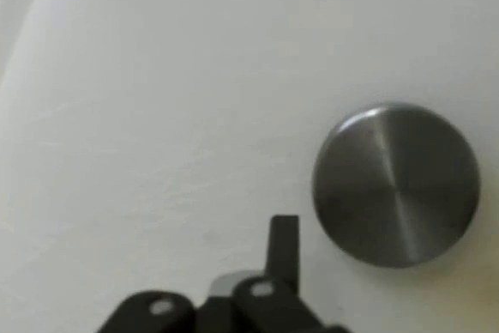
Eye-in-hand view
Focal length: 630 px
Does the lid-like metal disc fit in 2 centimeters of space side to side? No
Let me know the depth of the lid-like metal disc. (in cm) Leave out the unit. 16.5
